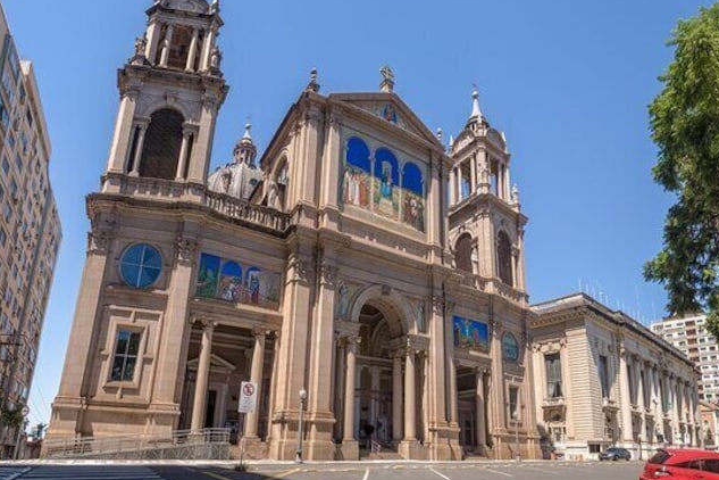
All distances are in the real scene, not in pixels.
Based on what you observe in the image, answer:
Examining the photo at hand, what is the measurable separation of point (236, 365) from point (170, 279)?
9.49m

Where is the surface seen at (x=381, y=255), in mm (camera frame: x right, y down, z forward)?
(1361, 995, 36083)

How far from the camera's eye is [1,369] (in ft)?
189

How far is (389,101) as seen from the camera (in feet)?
134

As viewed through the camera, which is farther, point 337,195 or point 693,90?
point 337,195

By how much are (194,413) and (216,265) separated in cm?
796

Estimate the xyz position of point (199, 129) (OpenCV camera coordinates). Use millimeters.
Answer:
(-9740, -6723, 32646)

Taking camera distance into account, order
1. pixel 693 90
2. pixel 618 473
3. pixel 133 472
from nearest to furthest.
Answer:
pixel 693 90, pixel 133 472, pixel 618 473

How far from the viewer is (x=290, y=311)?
1245 inches

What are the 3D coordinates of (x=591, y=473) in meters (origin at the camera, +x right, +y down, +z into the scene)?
(11.07, 11.20, 27.24)

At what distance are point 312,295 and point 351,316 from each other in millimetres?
2985

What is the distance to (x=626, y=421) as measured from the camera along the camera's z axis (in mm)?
60094

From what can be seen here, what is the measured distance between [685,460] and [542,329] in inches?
1880

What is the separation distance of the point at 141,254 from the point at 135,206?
2680mm

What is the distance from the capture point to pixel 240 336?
113 ft

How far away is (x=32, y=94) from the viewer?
187ft

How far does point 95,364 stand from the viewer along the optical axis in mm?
26337

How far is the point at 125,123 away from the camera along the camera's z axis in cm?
3147

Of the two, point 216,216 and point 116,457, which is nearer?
point 116,457

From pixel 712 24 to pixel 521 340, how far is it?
35101 mm

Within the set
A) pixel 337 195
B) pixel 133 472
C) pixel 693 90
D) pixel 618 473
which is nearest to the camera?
pixel 693 90

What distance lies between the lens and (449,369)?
37662 mm

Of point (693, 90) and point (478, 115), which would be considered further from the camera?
point (478, 115)
